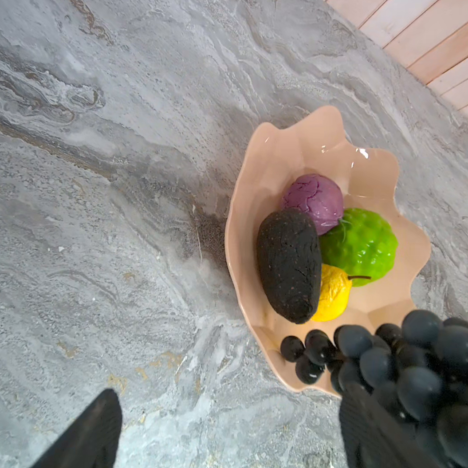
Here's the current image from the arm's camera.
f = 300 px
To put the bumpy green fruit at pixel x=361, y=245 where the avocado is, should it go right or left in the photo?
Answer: left
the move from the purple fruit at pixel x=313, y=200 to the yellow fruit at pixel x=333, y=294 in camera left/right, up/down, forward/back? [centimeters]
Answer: 1.3 cm to the right / 7.8 cm down / 1.6 cm back
